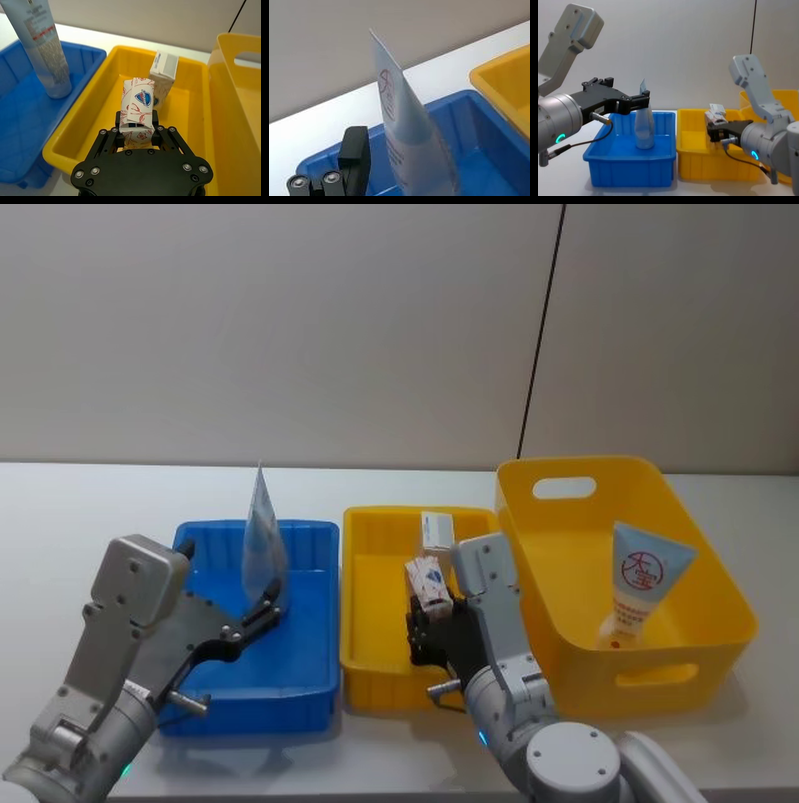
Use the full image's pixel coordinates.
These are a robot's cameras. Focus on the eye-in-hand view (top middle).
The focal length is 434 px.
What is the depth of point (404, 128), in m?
0.266
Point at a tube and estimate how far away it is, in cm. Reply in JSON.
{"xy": [415, 147], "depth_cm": 27.4}
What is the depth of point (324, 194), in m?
0.152
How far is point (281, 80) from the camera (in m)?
0.512
